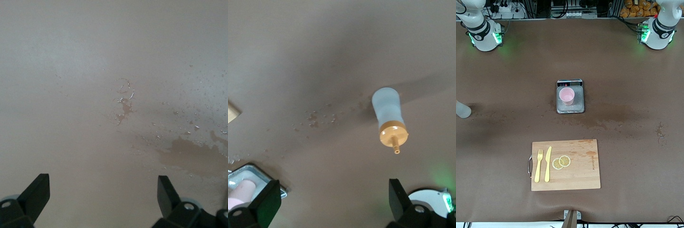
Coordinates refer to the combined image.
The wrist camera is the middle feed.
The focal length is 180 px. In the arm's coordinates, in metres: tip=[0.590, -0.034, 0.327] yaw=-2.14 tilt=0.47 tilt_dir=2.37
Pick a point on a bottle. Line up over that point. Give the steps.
Bottle: pixel (388, 111)
Where the gripper would land: (354, 64)
Error right in the image ≈ 0.077 m
Error up in the image ≈ -0.069 m
Image right, in the arm's axes = (cos(yaw), sin(yaw)) = (cos(-2.14), sin(-2.14)) = (-0.539, -0.842)
Image up, in the arm's axes = (-sin(yaw), cos(yaw)) = (0.842, -0.539)
Move = error right * image right + error up * image up = 0.077 * (-0.539, -0.842) + (-0.069) * (0.842, -0.539) = (-0.100, -0.028) m
Target = tip + move = (0.590, -0.034) + (-0.100, -0.028) = (0.490, -0.062) m
Distance to move = sqrt((-0.100)^2 + (-0.028)^2) = 0.104 m
Lined up before the move (within 0.02 m)? 0.104 >= 0.02, so no
